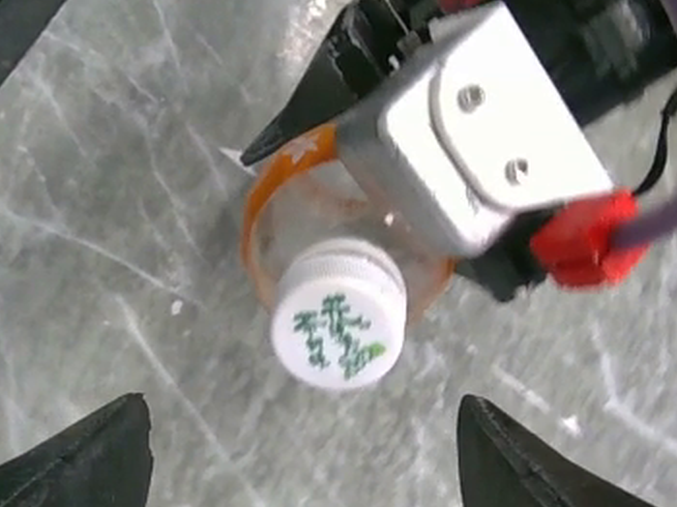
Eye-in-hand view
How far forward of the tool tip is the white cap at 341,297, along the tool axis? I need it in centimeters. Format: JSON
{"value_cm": 2.5}
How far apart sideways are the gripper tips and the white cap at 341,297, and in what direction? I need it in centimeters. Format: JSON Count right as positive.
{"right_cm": 0.8}
